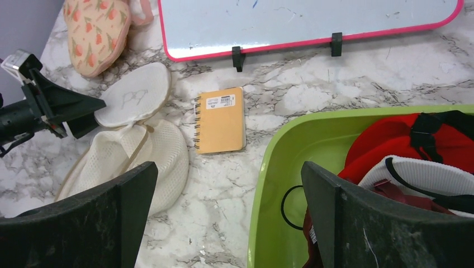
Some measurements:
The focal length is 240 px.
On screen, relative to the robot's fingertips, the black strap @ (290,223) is lower.
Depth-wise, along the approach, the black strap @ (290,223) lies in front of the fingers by 0.03 metres.
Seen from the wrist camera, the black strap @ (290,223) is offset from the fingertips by 0.07 metres right.
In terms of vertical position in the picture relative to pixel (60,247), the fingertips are further up.
